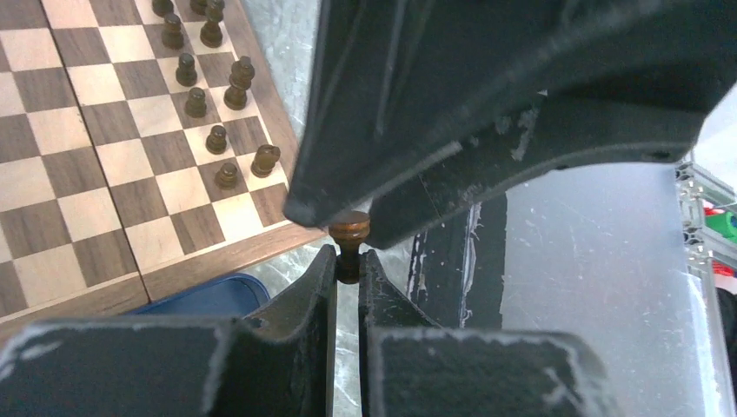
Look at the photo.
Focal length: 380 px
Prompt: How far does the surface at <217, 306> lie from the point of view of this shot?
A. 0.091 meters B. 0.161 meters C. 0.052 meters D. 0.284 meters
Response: D

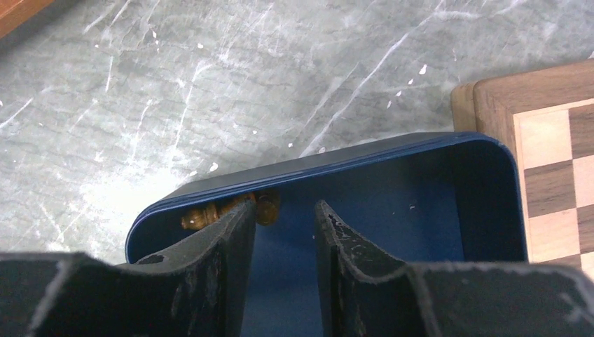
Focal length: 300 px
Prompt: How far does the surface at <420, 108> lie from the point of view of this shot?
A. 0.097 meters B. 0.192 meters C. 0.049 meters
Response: B

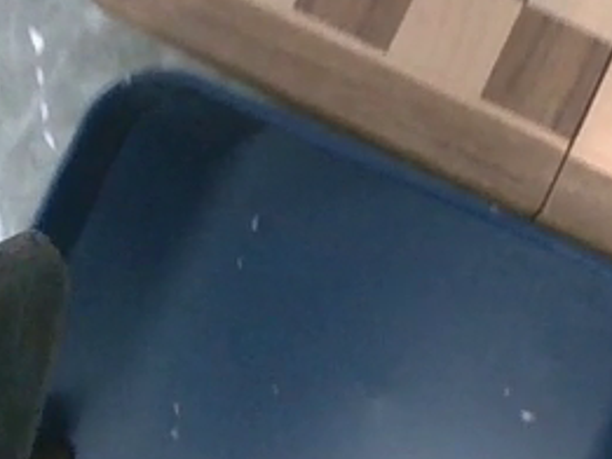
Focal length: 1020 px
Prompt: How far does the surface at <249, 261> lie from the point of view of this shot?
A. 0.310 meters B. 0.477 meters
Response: A

